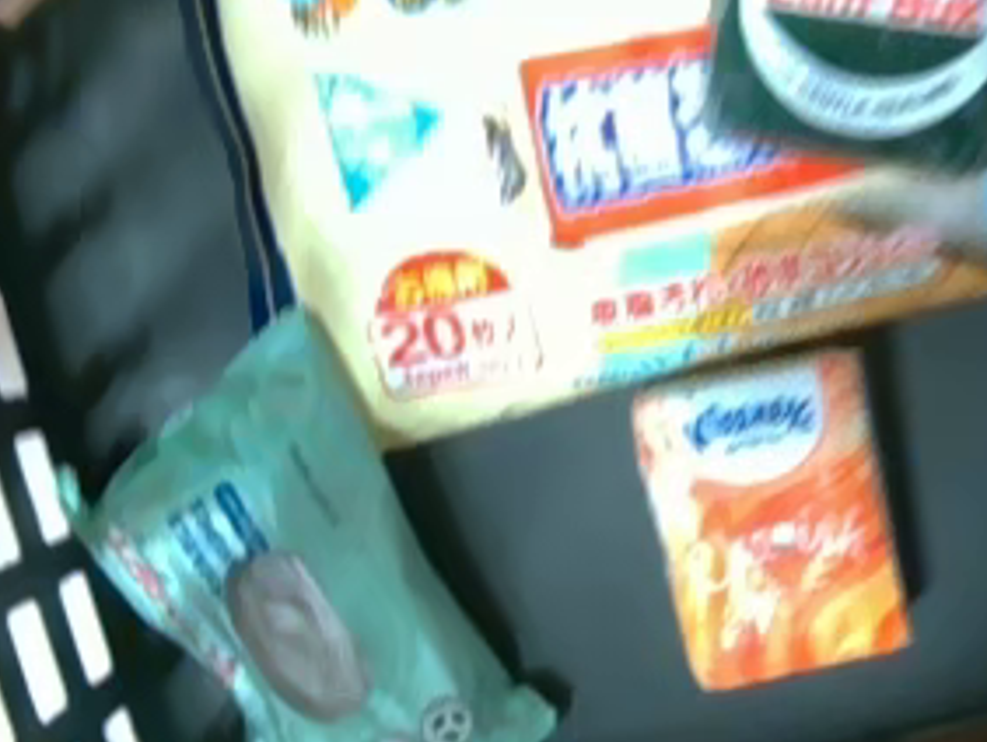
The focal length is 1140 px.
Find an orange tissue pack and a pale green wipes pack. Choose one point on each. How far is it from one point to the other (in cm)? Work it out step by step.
Orange tissue pack: pixel (757, 453), depth ~ 27.3 cm
Pale green wipes pack: pixel (243, 530), depth ~ 25.7 cm
Gap in the image plane ~ 12.0 cm
Depth gap = 27.3 - 25.7 = 1.6 cm
Total distance = sqrt(gap in the image plane**2 + depth gap**2) = sqrt(12.0**2 + 1.6**2) = 12.1 cm
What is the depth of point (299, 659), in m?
0.26
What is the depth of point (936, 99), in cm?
23.8
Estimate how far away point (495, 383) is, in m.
0.27
